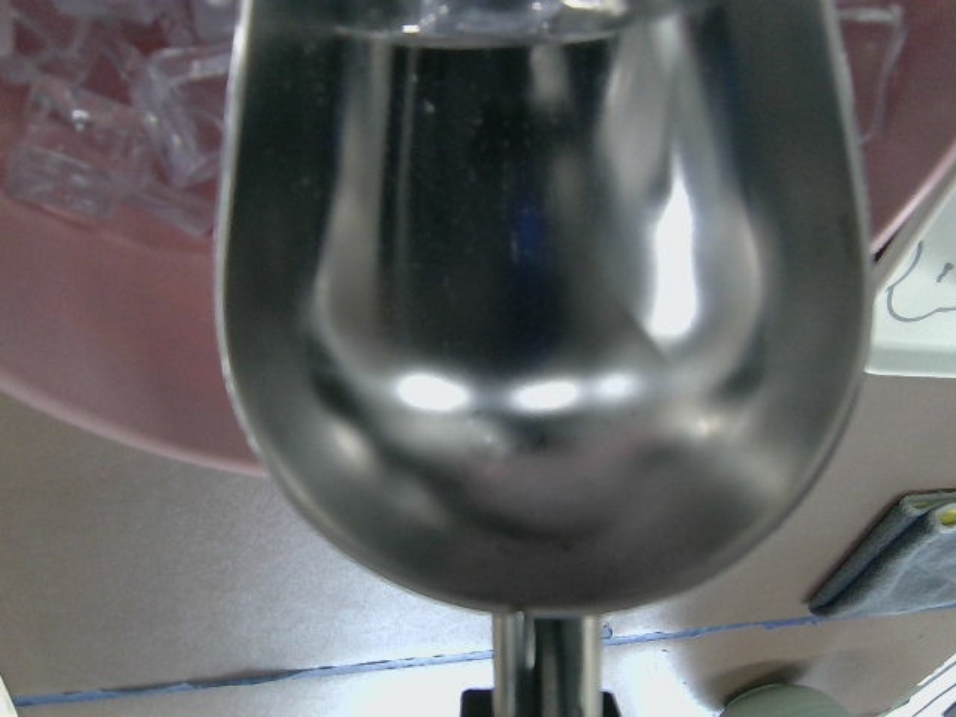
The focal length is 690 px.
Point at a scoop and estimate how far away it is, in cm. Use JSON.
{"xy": [542, 298], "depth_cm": 11.8}
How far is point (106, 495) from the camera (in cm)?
27.4
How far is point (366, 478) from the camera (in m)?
0.108
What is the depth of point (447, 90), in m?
0.120
